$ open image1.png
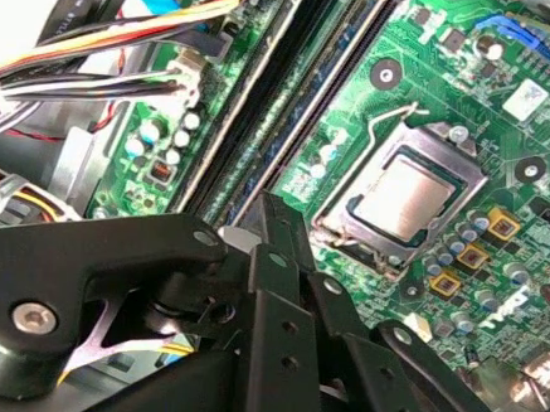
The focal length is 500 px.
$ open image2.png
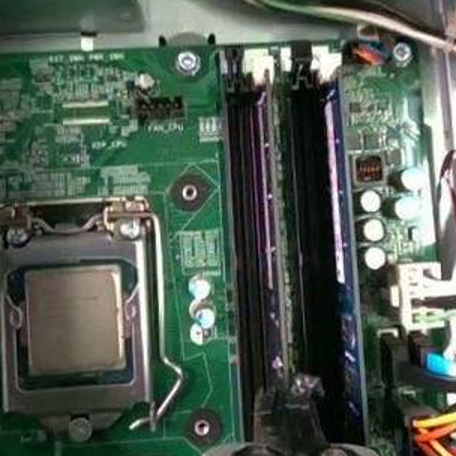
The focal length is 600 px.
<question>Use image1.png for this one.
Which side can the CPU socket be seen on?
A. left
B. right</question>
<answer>B</answer>
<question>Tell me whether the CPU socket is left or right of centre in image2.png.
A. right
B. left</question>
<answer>B</answer>
